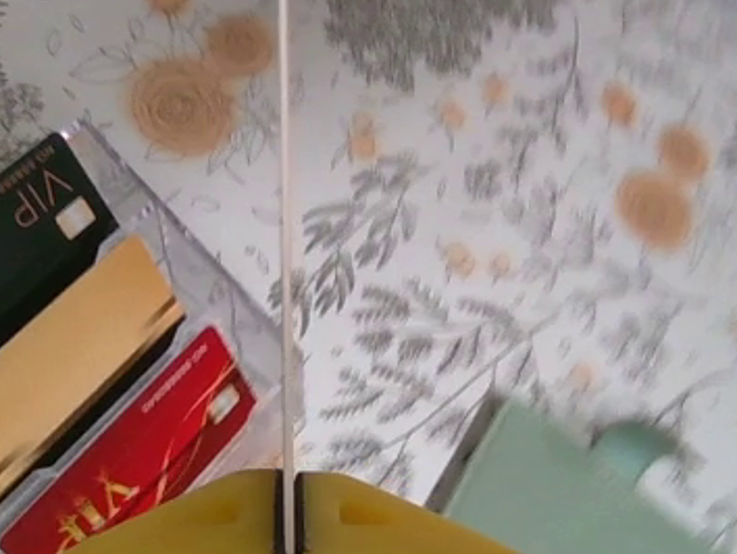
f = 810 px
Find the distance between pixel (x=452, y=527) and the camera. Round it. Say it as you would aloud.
Three inches
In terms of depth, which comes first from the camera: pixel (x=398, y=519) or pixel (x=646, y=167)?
Pixel (x=398, y=519)
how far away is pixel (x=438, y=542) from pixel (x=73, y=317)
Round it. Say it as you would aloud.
Seven inches
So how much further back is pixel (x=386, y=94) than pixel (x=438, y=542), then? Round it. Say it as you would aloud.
Eleven inches
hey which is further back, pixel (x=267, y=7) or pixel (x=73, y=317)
Pixel (x=267, y=7)
